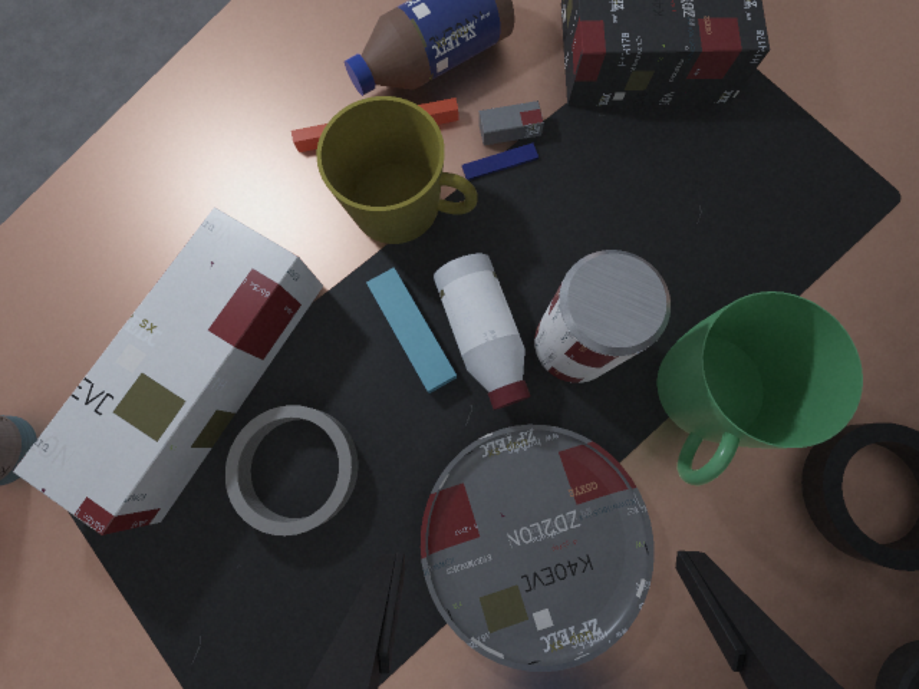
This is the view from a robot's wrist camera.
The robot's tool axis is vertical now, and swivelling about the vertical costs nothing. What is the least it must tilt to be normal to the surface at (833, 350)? 89 deg
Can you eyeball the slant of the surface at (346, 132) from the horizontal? 84 deg
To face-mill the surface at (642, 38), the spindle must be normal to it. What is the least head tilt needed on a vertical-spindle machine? 0 deg
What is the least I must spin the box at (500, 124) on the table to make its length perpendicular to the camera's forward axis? 10 deg
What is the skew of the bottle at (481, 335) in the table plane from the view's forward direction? 16 deg
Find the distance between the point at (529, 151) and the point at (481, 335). 189 mm
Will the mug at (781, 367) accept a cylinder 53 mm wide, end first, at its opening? yes
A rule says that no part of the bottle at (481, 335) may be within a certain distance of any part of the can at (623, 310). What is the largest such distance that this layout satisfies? 12 mm
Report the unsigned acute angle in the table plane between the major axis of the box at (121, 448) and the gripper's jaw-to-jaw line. 58 deg
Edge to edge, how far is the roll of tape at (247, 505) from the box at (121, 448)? 21 mm
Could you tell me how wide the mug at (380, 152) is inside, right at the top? 88 mm
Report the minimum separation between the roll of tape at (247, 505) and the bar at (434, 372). 71 mm
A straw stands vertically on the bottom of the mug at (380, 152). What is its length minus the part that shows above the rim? 72 mm
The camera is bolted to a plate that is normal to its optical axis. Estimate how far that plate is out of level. 12 deg
